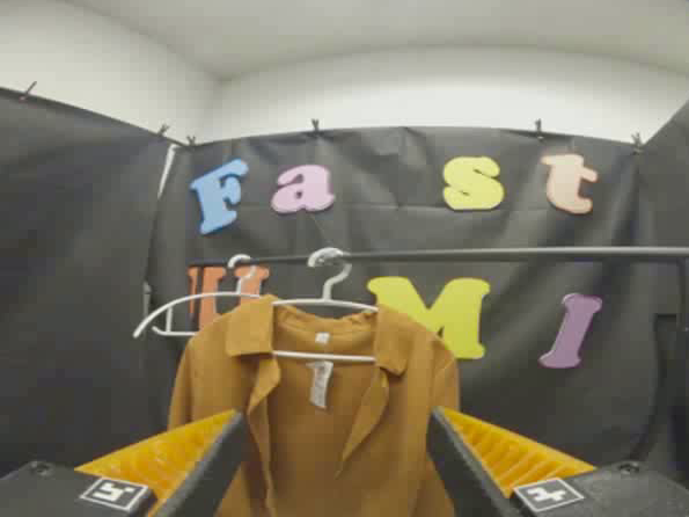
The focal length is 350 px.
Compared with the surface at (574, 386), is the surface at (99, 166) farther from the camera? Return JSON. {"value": true}
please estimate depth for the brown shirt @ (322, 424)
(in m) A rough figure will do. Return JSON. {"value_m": 0.49}
